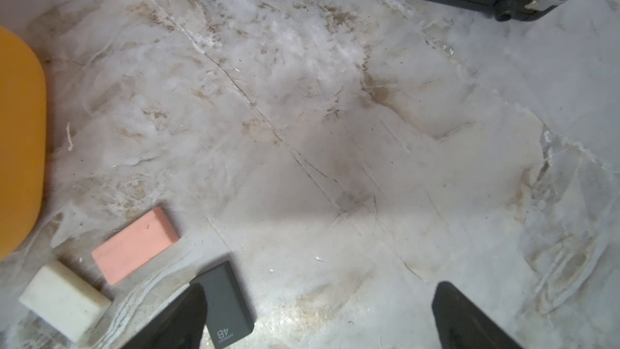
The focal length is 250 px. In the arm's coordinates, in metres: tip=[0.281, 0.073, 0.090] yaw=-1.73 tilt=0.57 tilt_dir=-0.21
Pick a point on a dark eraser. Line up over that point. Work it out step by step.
Dark eraser: pixel (229, 319)
Going straight down, the gripper lands at: (318, 245)
Error right in the image ≈ -0.056 m
Error up in the image ≈ -0.039 m
Image right, in the arm's axes = (cos(yaw), sin(yaw)) = (cos(-1.73), sin(-1.73)) = (-0.159, -0.987)
Image up, in the arm's axes = (-sin(yaw), cos(yaw)) = (0.987, -0.159)
Move = error right × image right + error up × image up = -0.056 × (-0.159, -0.987) + (-0.039) × (0.987, -0.159) = (-0.030, 0.061) m
New position = tip + move = (0.281, 0.073) + (-0.030, 0.061) = (0.251, 0.134) m
Length of the move = √((-0.030)² + 0.061²) = 0.068 m
Already lined up (within 0.02 m)? 0.068 ≥ 0.02, so no
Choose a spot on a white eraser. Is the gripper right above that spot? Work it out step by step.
White eraser: pixel (64, 301)
Going straight down, the gripper lands at: (318, 245)
Error right in the image ≈ -0.157 m
Error up in the image ≈ -0.028 m
Image right, in the arm's axes = (cos(yaw), sin(yaw)) = (cos(-1.73), sin(-1.73)) = (-0.159, -0.987)
Image up, in the arm's axes = (-sin(yaw), cos(yaw)) = (0.987, -0.159)
Move = error right × image right + error up × image up = -0.157 × (-0.159, -0.987) + (-0.028) × (0.987, -0.159) = (-0.003, 0.159) m
New position = tip + move = (0.281, 0.073) + (-0.003, 0.159) = (0.278, 0.232) m
Length of the move = √((-0.003)² + 0.159²) = 0.159 m
Lined up (within 0.02 m)? 0.159 ≥ 0.02, so no
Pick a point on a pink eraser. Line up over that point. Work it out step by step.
Pink eraser: pixel (148, 236)
Going straight down, the gripper lands at: (318, 245)
Error right in the image ≈ -0.110 m
Error up in the image ≈ 0.008 m
Image right, in the arm's axes = (cos(yaw), sin(yaw)) = (cos(-1.73), sin(-1.73)) = (-0.159, -0.987)
Image up, in the arm's axes = (-sin(yaw), cos(yaw)) = (0.987, -0.159)
Move = error right × image right + error up × image up = -0.110 × (-0.159, -0.987) + 0.008 × (0.987, -0.159) = (0.025, 0.107) m
New position = tip + move = (0.281, 0.073) + (0.025, 0.107) = (0.306, 0.180) m
Length of the move = √(0.025² + 0.107²) = 0.110 m
Already lined up (within 0.02 m)? 0.110 ≥ 0.02, so no
